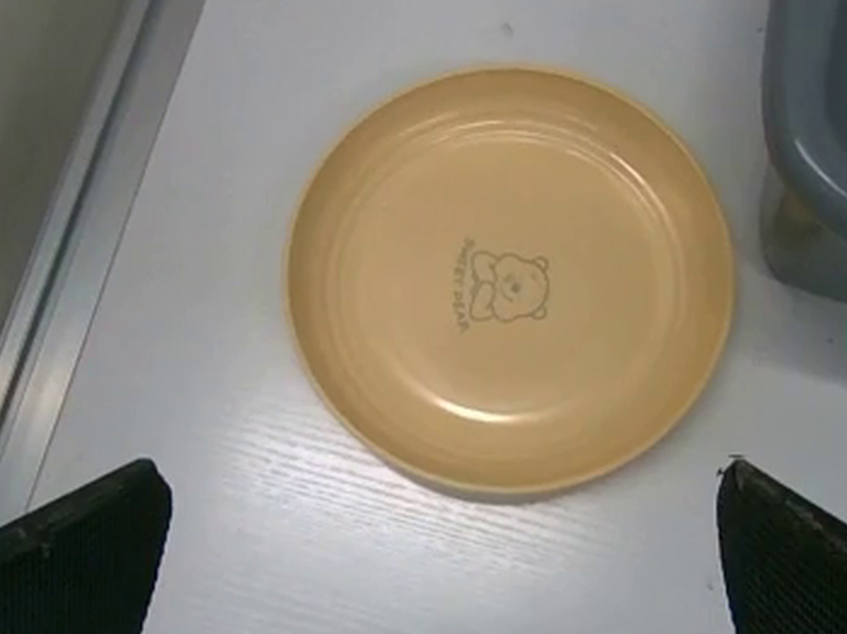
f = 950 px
[INFO] the metal strip at 42,344 depth along approach from the jaw tips: 204 mm
[INFO] the plate at 509,260 separation from fingertips: 296 mm
[INFO] the metal strip at 42,344 horizontal side vs hand: Left
